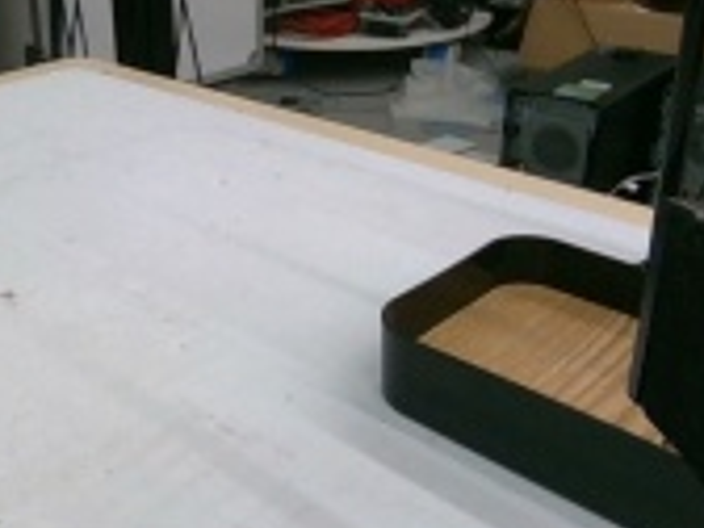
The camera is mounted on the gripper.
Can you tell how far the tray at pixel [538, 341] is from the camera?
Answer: The camera is 34.5 cm from the tray at pixel [538, 341].
